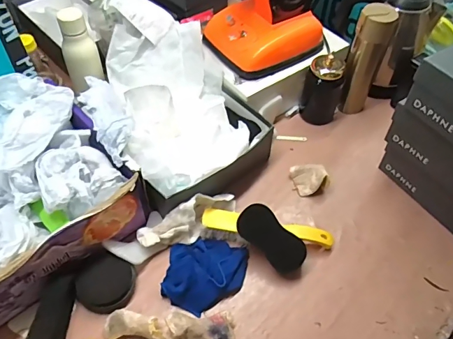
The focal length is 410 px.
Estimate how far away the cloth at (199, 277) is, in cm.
67.1
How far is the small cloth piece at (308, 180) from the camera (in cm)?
79.0
